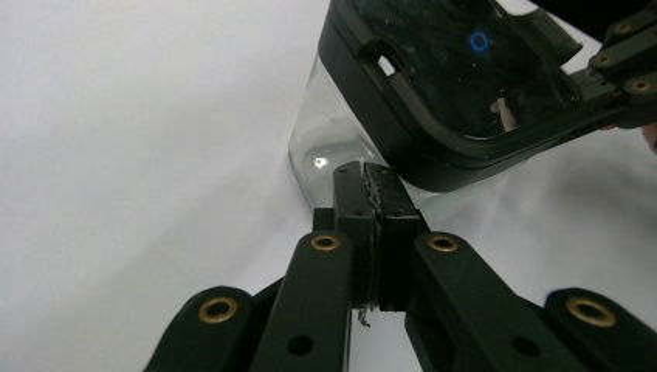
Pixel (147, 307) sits 12.3 cm from the camera.
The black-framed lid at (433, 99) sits 8.7 cm from the camera.
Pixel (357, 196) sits 8.9 cm from the camera.
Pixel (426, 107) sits 8.6 cm from the camera.
